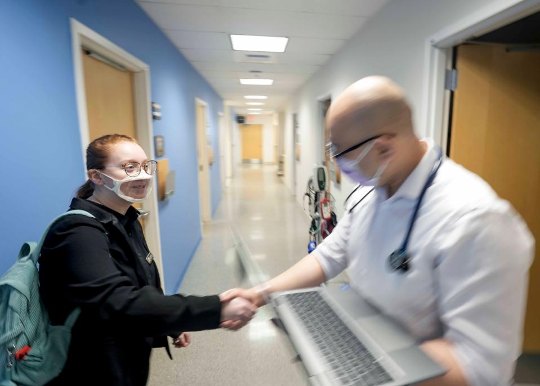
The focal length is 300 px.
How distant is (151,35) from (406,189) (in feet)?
8.64

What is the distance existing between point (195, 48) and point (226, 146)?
6.01 metres

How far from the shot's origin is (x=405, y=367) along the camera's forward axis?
575 millimetres

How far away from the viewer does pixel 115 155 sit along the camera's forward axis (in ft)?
3.76

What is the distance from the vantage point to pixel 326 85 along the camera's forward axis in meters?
4.27

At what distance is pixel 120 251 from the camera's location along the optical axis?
1.03 meters

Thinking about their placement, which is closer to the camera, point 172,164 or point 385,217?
point 385,217

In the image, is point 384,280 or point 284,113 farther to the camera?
point 284,113

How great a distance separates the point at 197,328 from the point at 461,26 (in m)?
1.92

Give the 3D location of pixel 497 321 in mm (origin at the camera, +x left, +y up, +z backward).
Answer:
(-476, -269, -617)

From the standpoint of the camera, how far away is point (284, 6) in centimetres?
235

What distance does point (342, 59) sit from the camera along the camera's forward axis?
350 centimetres

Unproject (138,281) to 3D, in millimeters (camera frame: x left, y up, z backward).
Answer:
(478, -321, -1075)

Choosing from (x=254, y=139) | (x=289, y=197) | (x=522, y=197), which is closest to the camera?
(x=522, y=197)

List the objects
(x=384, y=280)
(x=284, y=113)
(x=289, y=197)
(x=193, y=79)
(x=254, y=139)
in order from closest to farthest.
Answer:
1. (x=384, y=280)
2. (x=193, y=79)
3. (x=289, y=197)
4. (x=284, y=113)
5. (x=254, y=139)

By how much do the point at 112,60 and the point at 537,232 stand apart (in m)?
3.00

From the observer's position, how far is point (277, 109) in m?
11.3

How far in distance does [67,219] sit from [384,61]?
252 cm

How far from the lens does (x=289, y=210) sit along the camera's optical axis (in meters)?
6.13

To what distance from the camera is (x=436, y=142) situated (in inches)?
74.9

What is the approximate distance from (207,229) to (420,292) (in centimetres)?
457

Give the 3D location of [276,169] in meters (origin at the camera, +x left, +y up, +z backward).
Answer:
(-0.28, 1.06, -13.41)

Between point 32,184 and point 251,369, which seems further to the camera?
point 251,369
